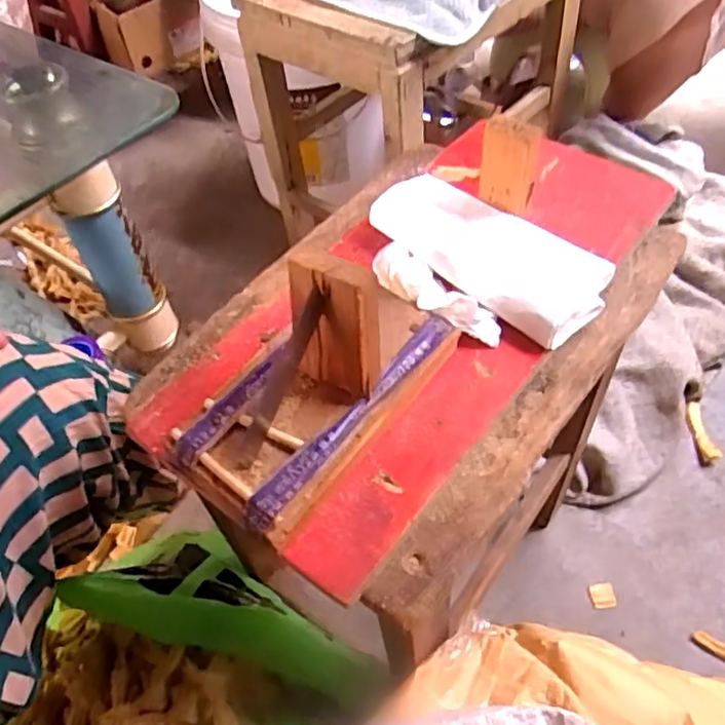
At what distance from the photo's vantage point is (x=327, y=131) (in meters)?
1.020

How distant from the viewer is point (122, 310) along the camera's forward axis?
838mm

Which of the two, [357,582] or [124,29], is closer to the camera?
[357,582]

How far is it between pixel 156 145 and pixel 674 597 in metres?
1.212

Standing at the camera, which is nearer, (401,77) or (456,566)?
(456,566)

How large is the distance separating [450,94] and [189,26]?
21.04 inches

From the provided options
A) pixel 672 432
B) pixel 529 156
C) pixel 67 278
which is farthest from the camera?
pixel 67 278

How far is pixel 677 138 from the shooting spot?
2.979ft

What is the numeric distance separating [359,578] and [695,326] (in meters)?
0.731

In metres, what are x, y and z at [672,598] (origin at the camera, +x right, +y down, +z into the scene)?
(0.340, 0.259, 0.718)

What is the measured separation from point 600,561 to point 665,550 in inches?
3.04

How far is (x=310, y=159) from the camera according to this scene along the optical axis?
107.8 cm

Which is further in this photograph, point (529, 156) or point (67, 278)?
point (67, 278)

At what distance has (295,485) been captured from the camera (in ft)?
1.056

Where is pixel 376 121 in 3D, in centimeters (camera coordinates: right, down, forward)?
(2.2, -37.6, 101.9)

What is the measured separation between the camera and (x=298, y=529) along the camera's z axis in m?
0.330

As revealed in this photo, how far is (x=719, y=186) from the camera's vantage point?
985 millimetres

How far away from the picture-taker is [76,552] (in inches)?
18.92

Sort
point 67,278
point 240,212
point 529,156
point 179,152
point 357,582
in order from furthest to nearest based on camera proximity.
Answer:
1. point 179,152
2. point 240,212
3. point 67,278
4. point 529,156
5. point 357,582

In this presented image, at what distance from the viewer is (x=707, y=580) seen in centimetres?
72.7

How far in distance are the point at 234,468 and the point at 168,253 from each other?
89.1 cm

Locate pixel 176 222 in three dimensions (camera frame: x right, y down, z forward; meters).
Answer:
(-0.347, -0.261, 1.215)

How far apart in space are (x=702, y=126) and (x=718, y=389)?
630 millimetres
